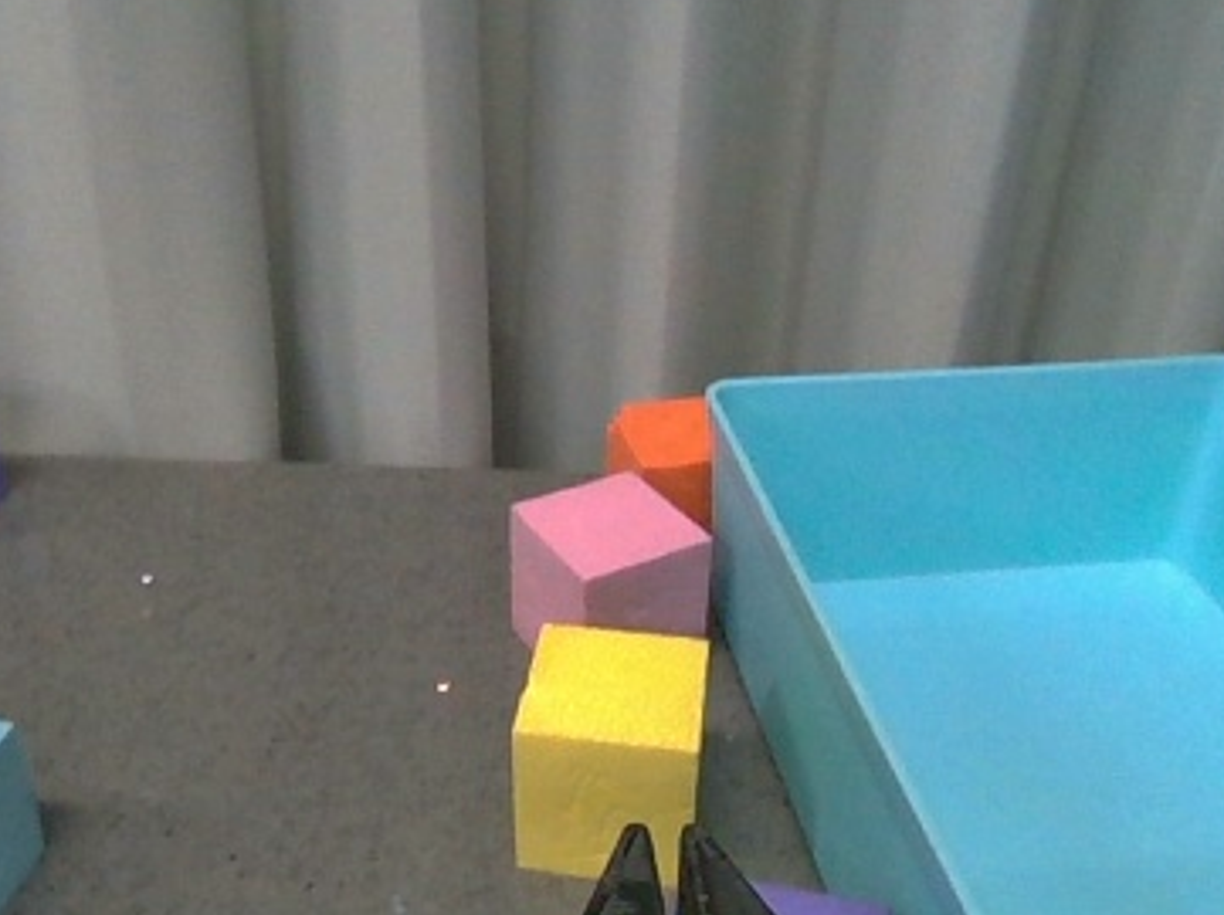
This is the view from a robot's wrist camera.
Input: How broad is the yellow cube at pixel (608,720), in mm?
Output: 57 mm or so.
Input: Please report the distance between the lens and the yellow cube at pixel (608,720). (in mm)
Output: That's 422 mm.
Input: how long the yellow cube at pixel (608,720) in real life
(in mm)
Output: close to 82 mm
